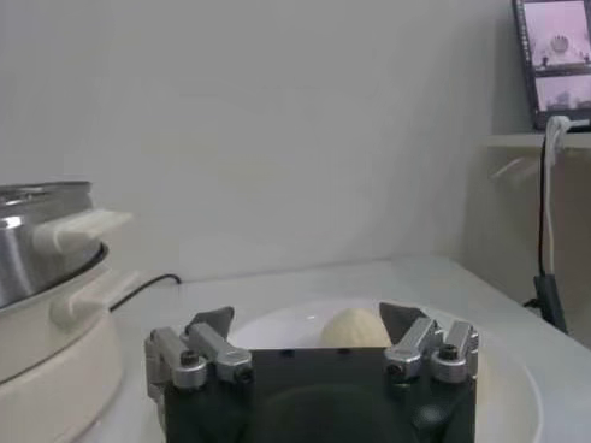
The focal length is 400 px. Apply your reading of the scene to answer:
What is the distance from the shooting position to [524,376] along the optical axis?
33.2 centimetres

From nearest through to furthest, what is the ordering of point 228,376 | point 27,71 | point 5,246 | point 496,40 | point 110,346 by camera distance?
1. point 228,376
2. point 5,246
3. point 110,346
4. point 27,71
5. point 496,40

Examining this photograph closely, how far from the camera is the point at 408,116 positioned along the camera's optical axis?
0.718 m

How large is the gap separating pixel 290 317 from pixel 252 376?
37.0cm

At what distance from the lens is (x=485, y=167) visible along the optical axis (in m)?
0.755

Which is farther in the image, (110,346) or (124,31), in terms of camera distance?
(124,31)

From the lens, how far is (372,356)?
0.537ft

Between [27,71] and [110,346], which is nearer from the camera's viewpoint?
[110,346]

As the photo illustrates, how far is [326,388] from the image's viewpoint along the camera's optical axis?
141 mm

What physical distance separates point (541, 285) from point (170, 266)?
590 mm

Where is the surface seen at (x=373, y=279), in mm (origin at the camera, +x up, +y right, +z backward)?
(-99, 132, -668)

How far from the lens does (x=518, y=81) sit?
0.734 m

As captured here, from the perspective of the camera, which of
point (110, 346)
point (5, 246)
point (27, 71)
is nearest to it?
point (5, 246)

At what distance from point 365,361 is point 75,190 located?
0.322 meters

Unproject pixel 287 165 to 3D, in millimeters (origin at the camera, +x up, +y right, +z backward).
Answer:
(98, -15, -704)

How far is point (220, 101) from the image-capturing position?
0.668 meters

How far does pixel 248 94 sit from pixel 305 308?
371 millimetres

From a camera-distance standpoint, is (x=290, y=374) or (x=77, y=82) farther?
(x=77, y=82)

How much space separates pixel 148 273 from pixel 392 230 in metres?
0.458

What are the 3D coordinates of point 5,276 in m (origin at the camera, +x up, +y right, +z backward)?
(-0.040, -0.213, -0.288)

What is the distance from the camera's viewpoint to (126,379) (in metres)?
0.443

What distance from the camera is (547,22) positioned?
667 millimetres

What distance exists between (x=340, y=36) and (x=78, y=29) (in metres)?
0.417
